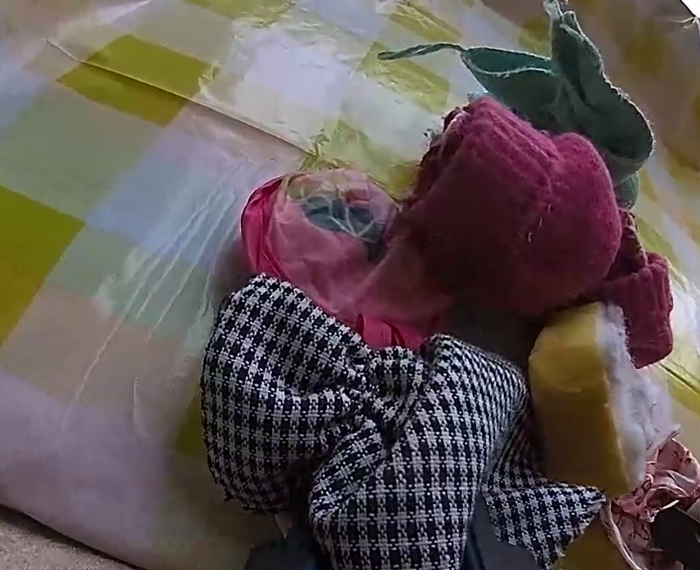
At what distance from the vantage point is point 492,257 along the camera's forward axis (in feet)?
0.512

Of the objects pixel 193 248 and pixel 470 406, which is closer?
pixel 470 406

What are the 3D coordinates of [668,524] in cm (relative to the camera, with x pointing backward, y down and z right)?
(-15.5, 9.1, 12.8)

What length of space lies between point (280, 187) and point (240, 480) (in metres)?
0.092

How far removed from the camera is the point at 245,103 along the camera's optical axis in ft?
0.698

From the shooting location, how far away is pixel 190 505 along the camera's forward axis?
11.5cm

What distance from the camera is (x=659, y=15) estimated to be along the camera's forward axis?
0.445m

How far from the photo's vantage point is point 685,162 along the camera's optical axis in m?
0.503

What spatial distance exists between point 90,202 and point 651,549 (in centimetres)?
25.1

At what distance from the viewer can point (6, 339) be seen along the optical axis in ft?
0.383

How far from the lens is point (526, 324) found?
174 mm

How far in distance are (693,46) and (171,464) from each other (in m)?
0.650

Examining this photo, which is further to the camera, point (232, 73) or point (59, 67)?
point (232, 73)

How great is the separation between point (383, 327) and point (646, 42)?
543 millimetres

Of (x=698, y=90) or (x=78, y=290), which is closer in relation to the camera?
(x=78, y=290)

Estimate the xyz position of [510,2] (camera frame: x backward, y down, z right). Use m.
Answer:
(-0.439, -0.295, 0.153)

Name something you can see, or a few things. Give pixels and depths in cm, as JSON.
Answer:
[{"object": "black-and-white houndstooth cloth", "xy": [364, 428], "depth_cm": 9.8}, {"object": "pink satin cloth", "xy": [315, 240], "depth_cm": 14.9}]

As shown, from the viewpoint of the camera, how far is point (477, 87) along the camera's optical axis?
332mm
